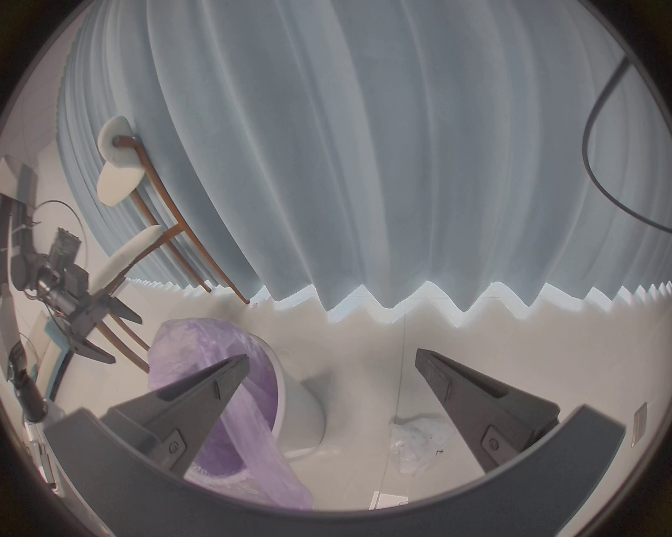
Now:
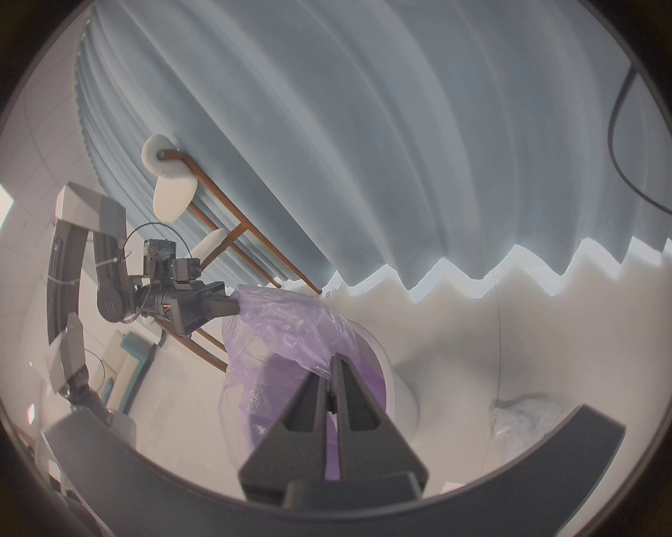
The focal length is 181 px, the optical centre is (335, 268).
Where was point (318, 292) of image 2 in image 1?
[246, 302]
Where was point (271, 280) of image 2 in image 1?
[201, 283]
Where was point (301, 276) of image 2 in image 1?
[230, 284]
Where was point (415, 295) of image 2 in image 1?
[333, 317]
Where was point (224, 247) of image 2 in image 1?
[159, 244]
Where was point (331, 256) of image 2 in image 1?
[260, 270]
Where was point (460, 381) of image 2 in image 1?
[364, 397]
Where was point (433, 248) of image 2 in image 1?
[353, 276]
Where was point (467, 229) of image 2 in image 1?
[378, 266]
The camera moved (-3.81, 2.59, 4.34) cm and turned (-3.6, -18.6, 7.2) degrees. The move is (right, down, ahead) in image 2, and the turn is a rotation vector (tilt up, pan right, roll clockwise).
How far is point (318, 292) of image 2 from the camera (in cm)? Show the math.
Same point in image 1: (246, 302)
Lens distortion: small
With the camera's turn undone = (246, 302) rotated by (3.6, 18.6, -7.2) degrees = (315, 294)
Disparity in x = 315 - 318 = -3 px, too small to triangulate
Depth ≈ 73.7 cm
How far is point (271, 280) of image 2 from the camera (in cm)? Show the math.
Same point in image 1: (201, 283)
Lens distortion: too large to triangulate
Depth ≈ 96.7 cm
